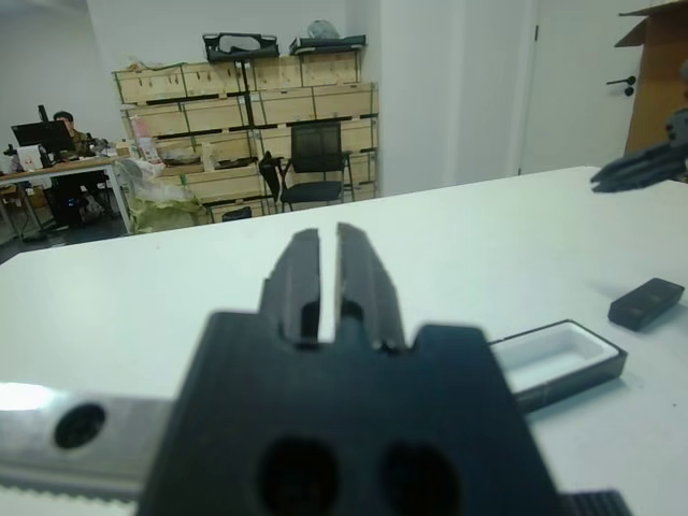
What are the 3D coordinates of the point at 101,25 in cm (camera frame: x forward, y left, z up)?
(258.2, 186.4, 195.3)

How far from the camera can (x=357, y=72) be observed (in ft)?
9.13

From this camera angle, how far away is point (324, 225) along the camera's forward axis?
62.5 cm

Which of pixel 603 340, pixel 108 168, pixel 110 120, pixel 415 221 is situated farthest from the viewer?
pixel 110 120

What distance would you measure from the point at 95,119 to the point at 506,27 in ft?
12.65

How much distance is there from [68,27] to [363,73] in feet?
9.43

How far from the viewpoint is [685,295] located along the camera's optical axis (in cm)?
30.3

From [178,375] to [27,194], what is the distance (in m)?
4.54

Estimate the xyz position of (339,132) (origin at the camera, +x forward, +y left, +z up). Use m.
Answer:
(2.535, -0.112, 1.012)

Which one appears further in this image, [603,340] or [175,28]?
[175,28]

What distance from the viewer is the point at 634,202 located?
21.51 inches

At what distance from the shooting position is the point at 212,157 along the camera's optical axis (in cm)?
276.4

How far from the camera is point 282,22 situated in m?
2.72

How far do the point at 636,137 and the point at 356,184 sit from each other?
1.85m

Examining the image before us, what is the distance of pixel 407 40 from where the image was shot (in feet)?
7.74

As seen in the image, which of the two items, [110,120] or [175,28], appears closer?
[175,28]

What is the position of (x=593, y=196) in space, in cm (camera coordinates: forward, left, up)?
(60.6, -51.9, 12.2)

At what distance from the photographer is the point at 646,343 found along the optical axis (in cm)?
25.3

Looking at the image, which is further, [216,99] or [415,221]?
[216,99]

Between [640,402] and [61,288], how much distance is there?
687 millimetres

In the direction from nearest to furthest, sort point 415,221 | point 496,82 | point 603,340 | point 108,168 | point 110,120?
point 603,340
point 415,221
point 496,82
point 108,168
point 110,120

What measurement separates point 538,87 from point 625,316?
2.91m

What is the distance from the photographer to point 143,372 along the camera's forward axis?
0.29 meters
